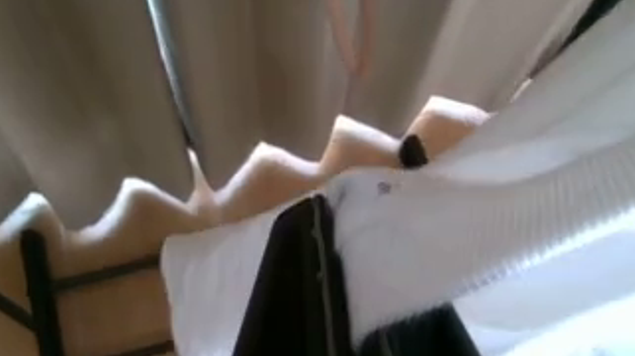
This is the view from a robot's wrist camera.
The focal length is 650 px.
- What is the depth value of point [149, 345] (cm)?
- 112.9 cm.
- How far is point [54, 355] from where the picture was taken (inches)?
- 43.0 in.
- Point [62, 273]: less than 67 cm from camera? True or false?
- False.
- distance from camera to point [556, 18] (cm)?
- 108.1 cm.
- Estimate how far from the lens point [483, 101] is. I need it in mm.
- 1328 mm.
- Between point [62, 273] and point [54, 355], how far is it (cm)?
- 15.6 cm.
